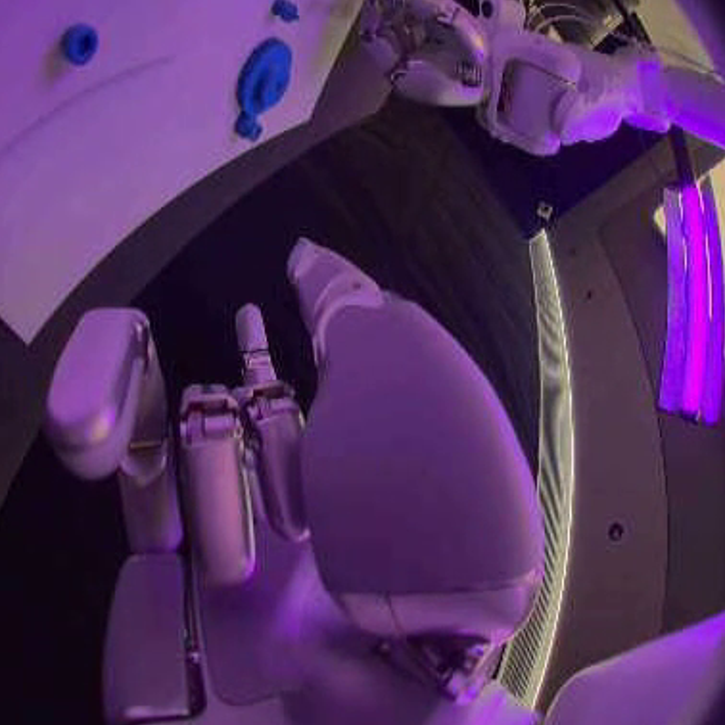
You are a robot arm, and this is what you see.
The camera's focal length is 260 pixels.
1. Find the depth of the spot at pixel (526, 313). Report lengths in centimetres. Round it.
200 centimetres
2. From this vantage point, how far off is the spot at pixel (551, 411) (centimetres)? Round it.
175 centimetres
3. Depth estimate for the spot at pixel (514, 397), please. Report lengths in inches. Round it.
61 inches
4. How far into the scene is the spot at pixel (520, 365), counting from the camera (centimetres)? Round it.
171 centimetres
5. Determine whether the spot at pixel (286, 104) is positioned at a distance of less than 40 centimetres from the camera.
yes
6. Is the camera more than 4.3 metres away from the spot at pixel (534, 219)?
no
